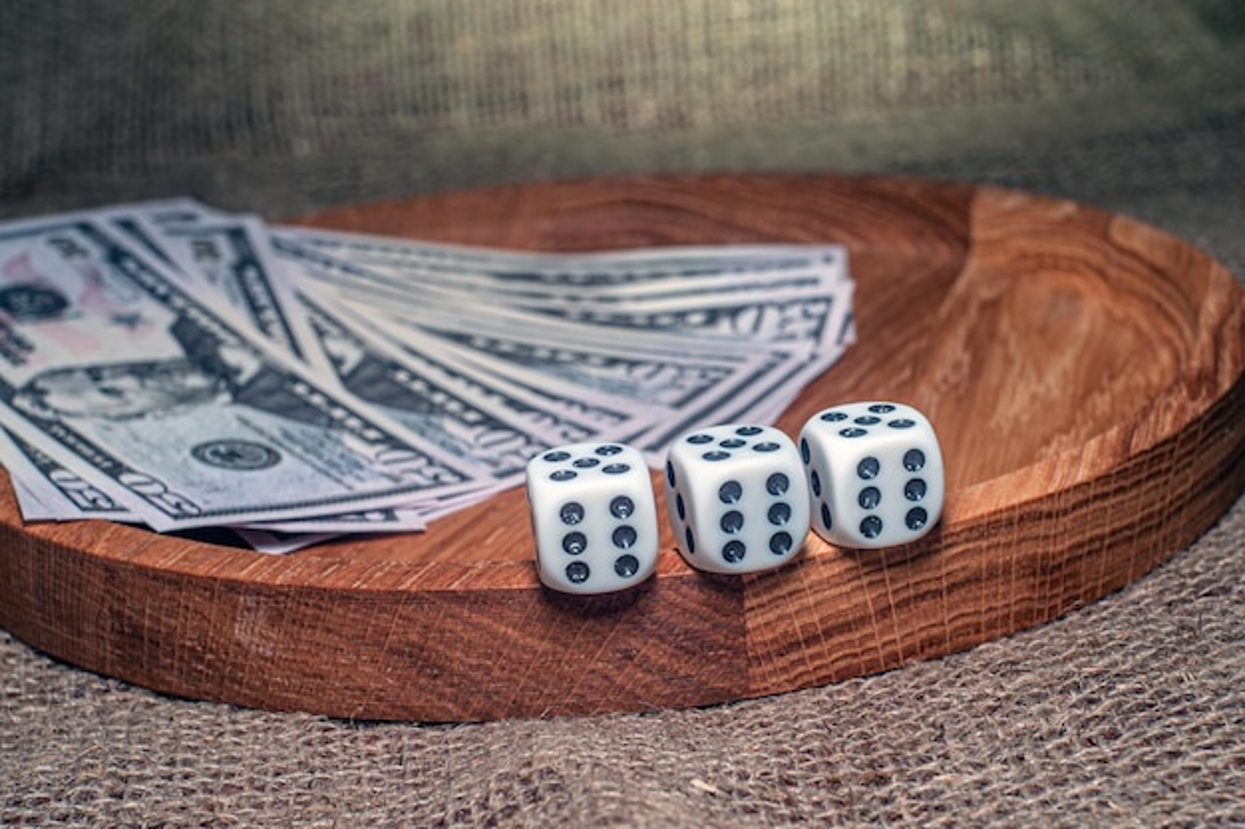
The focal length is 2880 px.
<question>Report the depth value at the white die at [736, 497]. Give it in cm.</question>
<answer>43.3 cm.</answer>
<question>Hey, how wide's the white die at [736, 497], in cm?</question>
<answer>2.1 cm.</answer>
